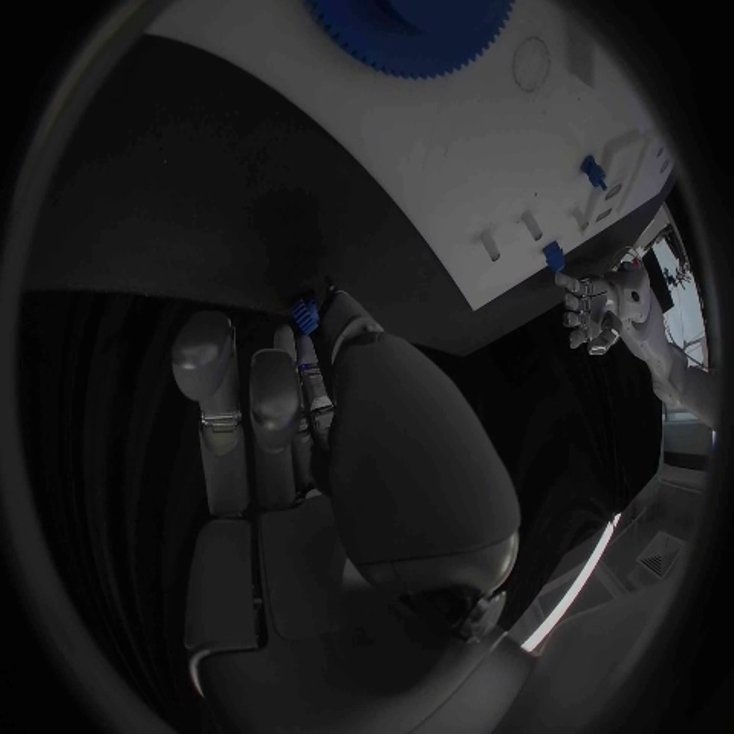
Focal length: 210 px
Q1. Estimate depth: the surface at <315, 224>. In mm, please. Digits only.
A1. 98

Q2. How far away does the surface at <292, 228> sit from the point where this was shot? In mm, please. Digits only.
A2. 96

Q3. Let me check the distance from the surface at <292, 228> to the surface at <471, 312>. In mm, please. Digits only.
A3. 287

Q4. The surface at <363, 250> is how far from the camera? In mm, please. Digits only.
A4. 126

Q5. Which of the surface at <240, 269> and the surface at <471, 312> is at the greater distance from the camera?
A5. surface at <471, 312>

